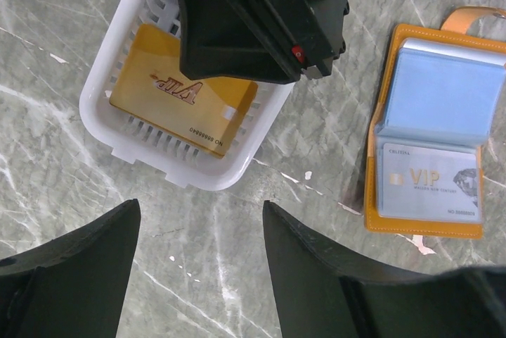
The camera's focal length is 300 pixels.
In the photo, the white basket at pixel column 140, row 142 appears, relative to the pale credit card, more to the left.
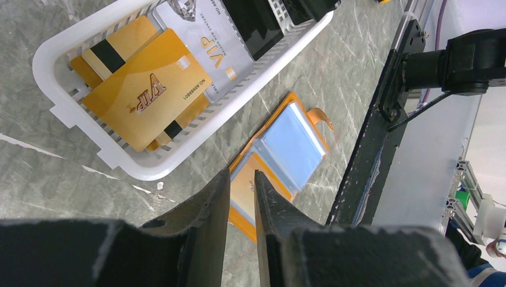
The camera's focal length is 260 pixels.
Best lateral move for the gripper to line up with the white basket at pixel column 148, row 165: left.
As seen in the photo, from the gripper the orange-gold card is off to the left.
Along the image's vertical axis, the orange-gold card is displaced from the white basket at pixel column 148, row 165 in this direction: up.
